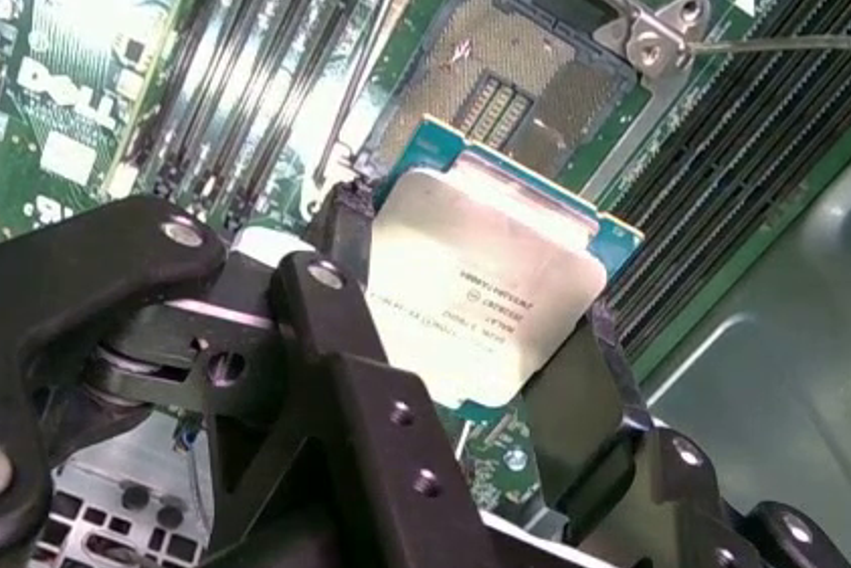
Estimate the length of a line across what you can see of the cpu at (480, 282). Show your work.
True size ≈ 4.3 cm
Opposite edges: (372, 221), (567, 332)
Apparent size = sqrt((567 - 372)^2 + (332 - 221)^2) = 224 px
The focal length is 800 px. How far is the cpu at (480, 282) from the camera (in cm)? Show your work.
Depth = focal length * true size / apparent size = 800 * 4.3 / 224 = 15.4 cm
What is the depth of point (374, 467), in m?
0.077
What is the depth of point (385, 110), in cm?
20.8
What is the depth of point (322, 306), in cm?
10.4
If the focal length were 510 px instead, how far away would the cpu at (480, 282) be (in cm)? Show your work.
Depth = focal length * true size / apparent size = 510 * 4.3 / 224 = 9.8 cm
